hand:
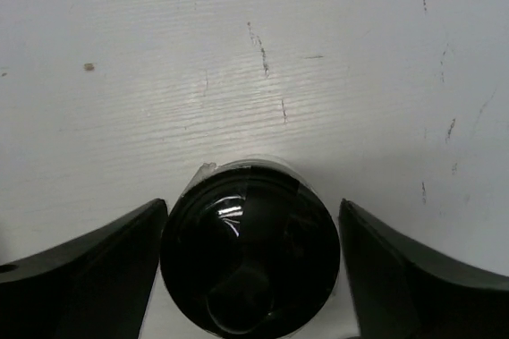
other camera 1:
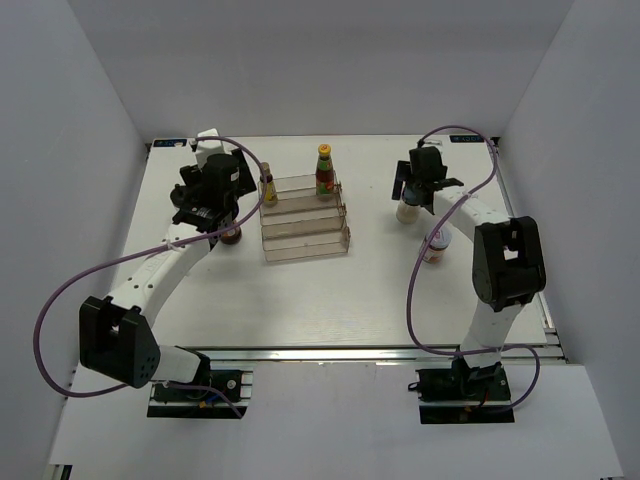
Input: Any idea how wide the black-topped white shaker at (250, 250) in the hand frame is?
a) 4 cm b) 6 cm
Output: b
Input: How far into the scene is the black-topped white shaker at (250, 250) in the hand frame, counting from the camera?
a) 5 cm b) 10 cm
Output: b
